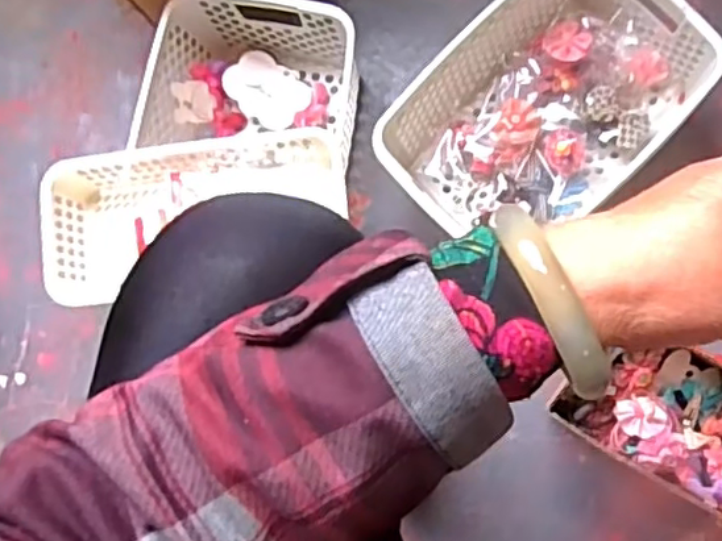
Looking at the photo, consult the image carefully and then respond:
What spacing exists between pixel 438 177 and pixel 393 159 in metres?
0.086

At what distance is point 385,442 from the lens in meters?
0.248

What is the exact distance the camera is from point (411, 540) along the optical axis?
73.2 centimetres

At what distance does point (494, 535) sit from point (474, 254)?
1.817 feet

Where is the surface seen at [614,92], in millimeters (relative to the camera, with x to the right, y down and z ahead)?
(254, -175, 729)

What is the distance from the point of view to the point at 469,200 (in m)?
0.770

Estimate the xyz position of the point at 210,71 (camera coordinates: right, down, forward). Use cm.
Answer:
(-14.7, -20.3, 83.1)

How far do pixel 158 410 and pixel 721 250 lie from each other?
0.629ft

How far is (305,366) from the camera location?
9.94 inches

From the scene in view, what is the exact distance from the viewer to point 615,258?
0.770ft

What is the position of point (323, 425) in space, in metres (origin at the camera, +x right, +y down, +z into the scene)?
(-0.010, 0.051, 0.248)

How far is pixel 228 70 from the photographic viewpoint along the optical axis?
819 mm

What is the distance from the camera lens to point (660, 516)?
0.692 m

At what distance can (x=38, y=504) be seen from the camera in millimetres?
256

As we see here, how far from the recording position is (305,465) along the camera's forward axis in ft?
0.818
